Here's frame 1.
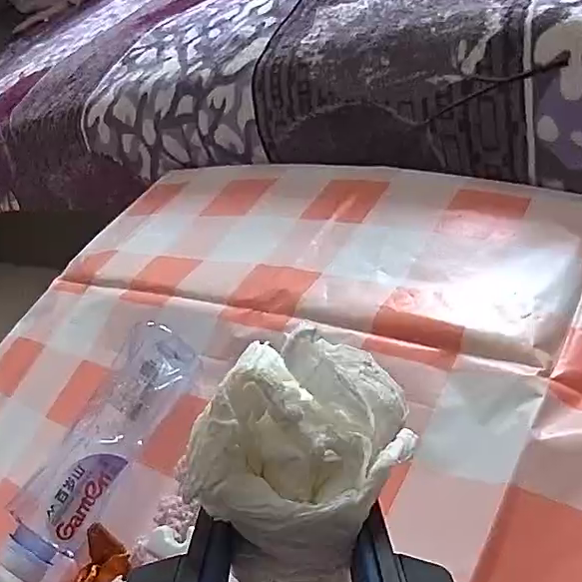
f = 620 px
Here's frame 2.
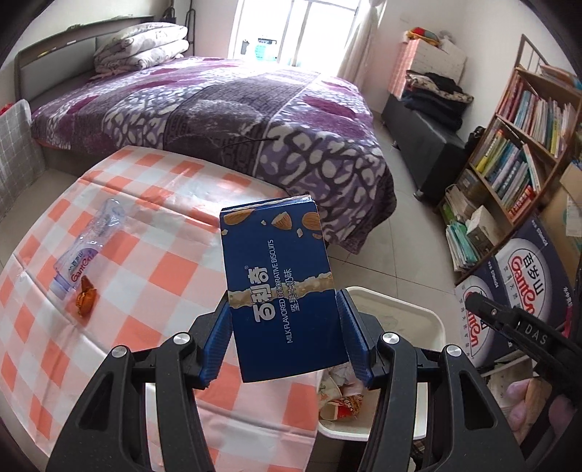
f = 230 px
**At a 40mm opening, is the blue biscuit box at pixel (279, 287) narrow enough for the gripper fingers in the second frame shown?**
no

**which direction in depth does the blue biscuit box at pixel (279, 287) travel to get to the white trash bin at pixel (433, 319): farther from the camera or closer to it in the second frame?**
farther

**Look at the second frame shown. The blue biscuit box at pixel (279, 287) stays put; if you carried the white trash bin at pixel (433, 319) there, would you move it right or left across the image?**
left

